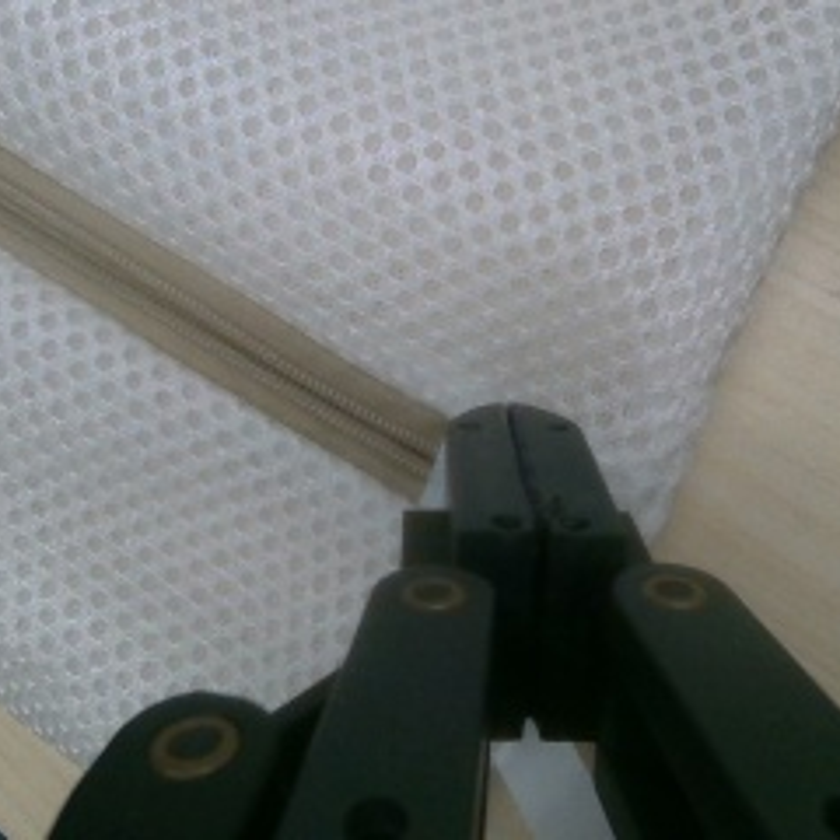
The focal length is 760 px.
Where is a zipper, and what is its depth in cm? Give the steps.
Pixel: (204, 323)
Edges: (41, 272), (85, 200)
Size in pixels = √((85 - 41)² + (272 - 200)²) = 84 px
Actual size ≈ 1.4 cm
Depth = focal length · actual size / size in pixels = 760 · 1.4 / 84 = 12.7 cm
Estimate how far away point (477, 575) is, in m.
0.07
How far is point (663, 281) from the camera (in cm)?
10.5
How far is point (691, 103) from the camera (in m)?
0.11
